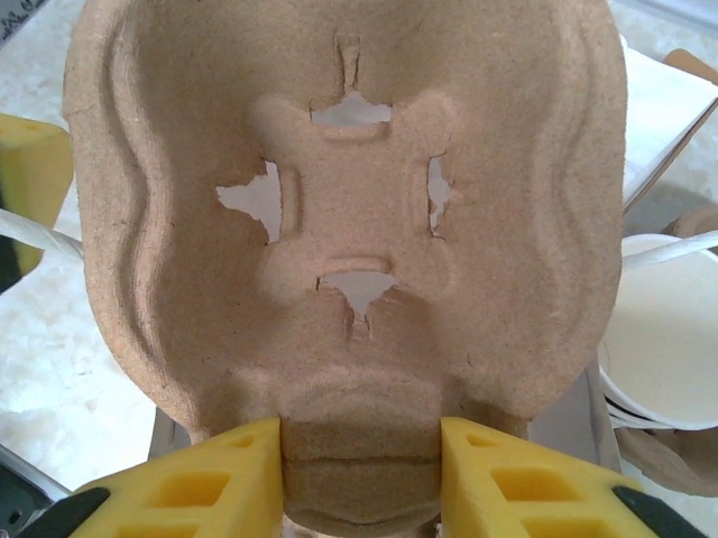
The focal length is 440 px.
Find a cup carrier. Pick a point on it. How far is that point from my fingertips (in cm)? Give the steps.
Where the fingertips would meet: at (362, 440), depth: about 9.3 cm
Cup carrier: at (348, 202), depth: about 11.2 cm
Forward = object depth - fingertip depth = 11.2 - 9.3 = 1.9 cm
Right of the fingertips: about -0.3 cm
Down from the fingertips: about -5.3 cm
Straight-line distance = sqrt(forward^2 + right^2 + down^2) = sqrt(1.9^2 + (-0.3)^2 + (-5.3)^2) = 5.6 cm
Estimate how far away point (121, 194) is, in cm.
8.2
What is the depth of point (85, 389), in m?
0.371
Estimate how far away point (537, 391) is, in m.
0.089
